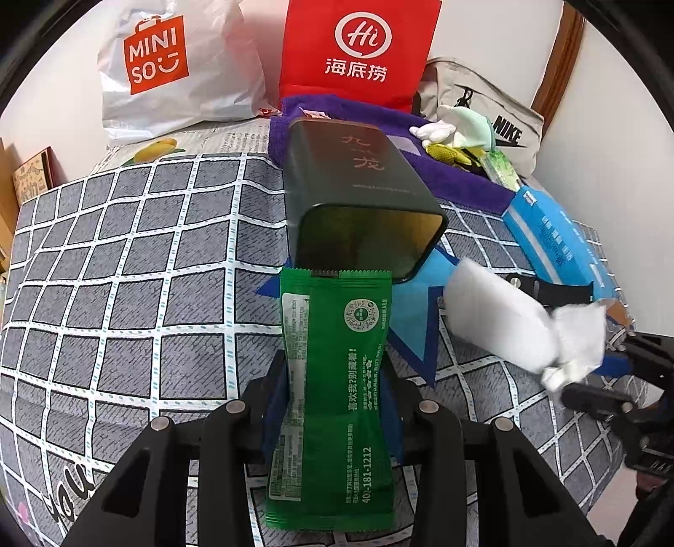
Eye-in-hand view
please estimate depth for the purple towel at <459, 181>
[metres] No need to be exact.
0.23 metres from the camera.
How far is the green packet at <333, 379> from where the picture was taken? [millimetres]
Looks like 108 millimetres.
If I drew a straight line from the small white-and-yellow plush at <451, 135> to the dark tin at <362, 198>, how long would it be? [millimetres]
I get 305 millimetres.
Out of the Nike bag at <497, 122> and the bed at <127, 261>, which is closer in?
That would be the bed.
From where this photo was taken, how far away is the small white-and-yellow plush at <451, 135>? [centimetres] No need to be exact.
I'd say 30 centimetres.
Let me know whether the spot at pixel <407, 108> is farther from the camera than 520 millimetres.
no
